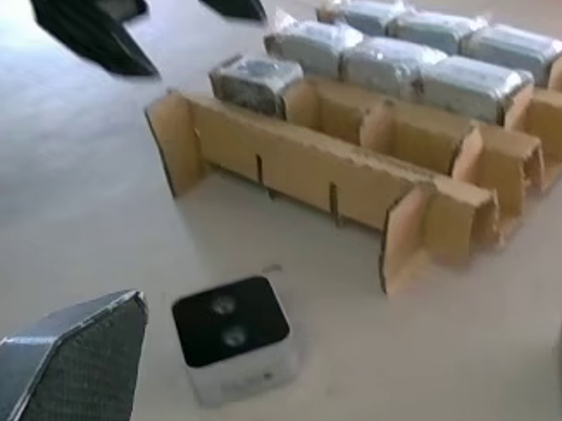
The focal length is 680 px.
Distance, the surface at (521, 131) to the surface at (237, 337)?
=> 17.2 centimeters
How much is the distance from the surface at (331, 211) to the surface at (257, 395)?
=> 10.0 centimeters
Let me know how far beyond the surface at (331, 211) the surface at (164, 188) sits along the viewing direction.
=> 4.8 centimeters
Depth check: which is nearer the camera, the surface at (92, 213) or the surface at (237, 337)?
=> the surface at (237, 337)
